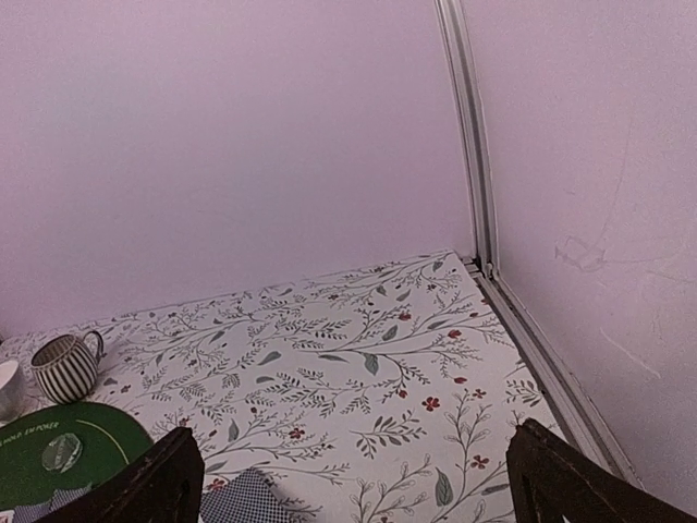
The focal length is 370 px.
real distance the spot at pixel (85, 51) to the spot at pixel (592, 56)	27.7 in
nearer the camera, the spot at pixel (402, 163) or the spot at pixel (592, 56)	The spot at pixel (592, 56)
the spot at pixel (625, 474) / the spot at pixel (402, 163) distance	19.1 in
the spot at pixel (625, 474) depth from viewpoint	8.5 in
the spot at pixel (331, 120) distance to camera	20.3 in
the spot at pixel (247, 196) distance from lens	22.0 in
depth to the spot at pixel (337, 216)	22.7 in
